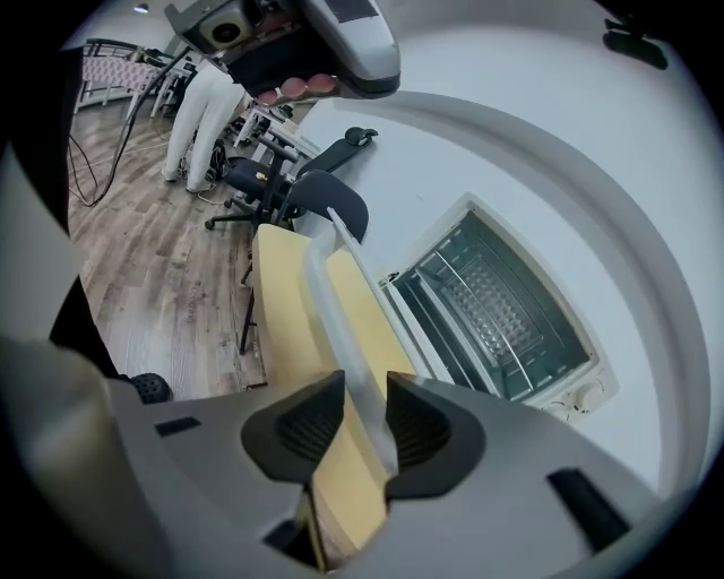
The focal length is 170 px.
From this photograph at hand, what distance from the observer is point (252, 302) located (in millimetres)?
627

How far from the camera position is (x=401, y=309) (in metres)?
0.34

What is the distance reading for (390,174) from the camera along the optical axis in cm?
88.5

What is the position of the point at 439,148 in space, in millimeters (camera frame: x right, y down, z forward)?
(384, -740, 706)

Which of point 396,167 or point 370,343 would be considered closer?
point 370,343

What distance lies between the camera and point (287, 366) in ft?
0.47

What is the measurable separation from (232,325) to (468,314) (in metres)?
1.02

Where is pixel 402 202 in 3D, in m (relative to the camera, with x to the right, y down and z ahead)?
(0.186, -0.448, 0.819)

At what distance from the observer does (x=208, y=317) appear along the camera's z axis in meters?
0.66

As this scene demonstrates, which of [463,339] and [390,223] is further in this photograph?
[390,223]

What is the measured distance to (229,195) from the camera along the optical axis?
1.23 meters

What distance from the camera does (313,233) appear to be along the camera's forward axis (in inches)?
50.94

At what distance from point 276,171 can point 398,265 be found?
917 millimetres

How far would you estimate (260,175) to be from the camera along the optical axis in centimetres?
92.7

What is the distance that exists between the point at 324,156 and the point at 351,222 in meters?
0.71

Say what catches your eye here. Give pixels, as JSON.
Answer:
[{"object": "handle bar", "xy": [352, 339]}]

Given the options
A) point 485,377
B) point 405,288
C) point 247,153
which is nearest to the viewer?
point 485,377

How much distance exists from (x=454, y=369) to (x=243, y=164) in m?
1.55
